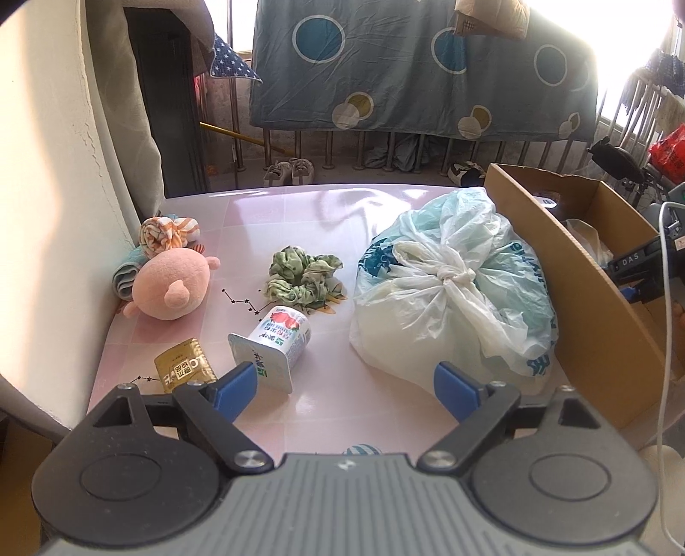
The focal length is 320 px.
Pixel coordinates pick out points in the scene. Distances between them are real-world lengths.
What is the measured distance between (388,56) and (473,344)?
4.463 feet

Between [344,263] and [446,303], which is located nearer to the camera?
[446,303]

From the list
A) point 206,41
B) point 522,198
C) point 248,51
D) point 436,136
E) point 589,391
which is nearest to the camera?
point 589,391

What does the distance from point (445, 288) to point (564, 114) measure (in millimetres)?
1725

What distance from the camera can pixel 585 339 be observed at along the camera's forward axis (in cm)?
26.3

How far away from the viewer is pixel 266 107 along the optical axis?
1.267 meters

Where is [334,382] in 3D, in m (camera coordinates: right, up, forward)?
(-0.011, -0.092, 0.304)

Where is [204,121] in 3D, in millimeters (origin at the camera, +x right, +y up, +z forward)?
(-733, 869, 1388)

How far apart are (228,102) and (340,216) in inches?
51.49

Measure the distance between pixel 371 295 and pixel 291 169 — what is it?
122.6 centimetres

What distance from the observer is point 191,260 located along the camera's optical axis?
1.090 ft

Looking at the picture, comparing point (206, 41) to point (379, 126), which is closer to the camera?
point (206, 41)

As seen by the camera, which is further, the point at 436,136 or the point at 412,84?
the point at 436,136

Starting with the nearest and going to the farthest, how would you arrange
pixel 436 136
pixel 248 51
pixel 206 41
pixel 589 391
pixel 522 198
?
pixel 589 391 → pixel 522 198 → pixel 206 41 → pixel 248 51 → pixel 436 136

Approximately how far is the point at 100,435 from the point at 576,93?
1996 millimetres

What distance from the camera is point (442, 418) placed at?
0.277 meters

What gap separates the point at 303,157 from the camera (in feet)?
5.117

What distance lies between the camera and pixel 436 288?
283 millimetres

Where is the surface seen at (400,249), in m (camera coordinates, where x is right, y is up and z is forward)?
(0.059, 0.041, 0.338)

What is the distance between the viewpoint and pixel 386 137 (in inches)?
58.63

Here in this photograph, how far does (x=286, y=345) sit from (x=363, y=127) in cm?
136.6

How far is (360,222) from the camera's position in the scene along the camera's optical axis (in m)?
0.491

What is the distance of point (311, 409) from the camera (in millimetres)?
283
